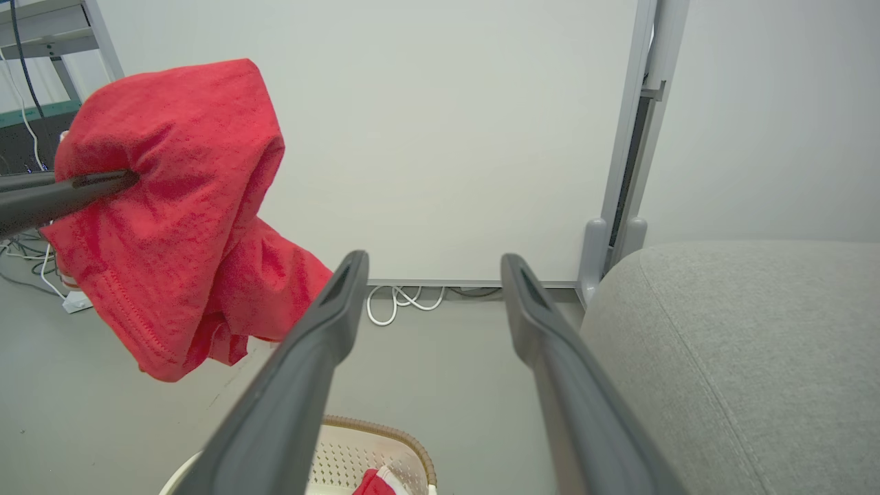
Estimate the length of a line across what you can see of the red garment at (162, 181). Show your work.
Actual span ≈ 17.3 cm
Edge pixels: (126, 77), (226, 363)
Span in the image = √((226 − 126)² + (363 − 77)²) = 303 px
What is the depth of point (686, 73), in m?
0.538
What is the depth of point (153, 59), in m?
0.624
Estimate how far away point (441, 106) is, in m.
0.614
